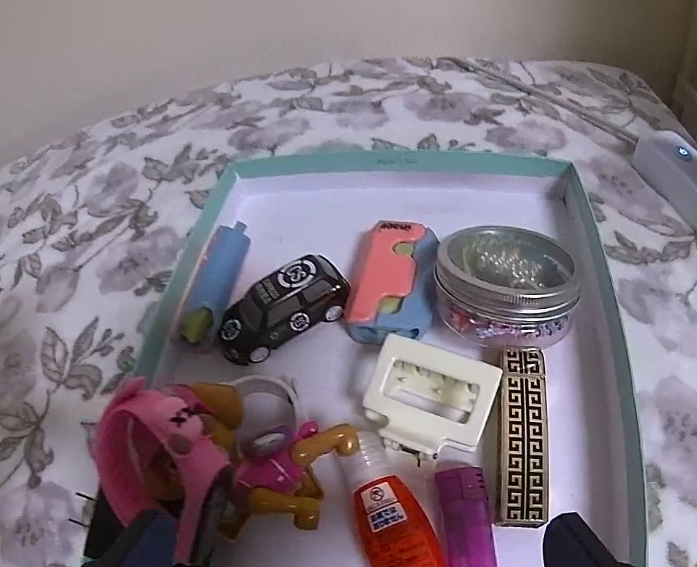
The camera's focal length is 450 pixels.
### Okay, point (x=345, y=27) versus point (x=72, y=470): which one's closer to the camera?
Looking at point (x=345, y=27) and point (x=72, y=470), the camera sits closer to point (x=72, y=470).

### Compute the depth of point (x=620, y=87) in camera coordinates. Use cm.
From the viewpoint of this photo, point (x=620, y=87) is 39.1 centimetres away.

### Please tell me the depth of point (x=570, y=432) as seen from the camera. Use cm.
The z-distance from the camera to point (x=570, y=432) is 17.6 centimetres.

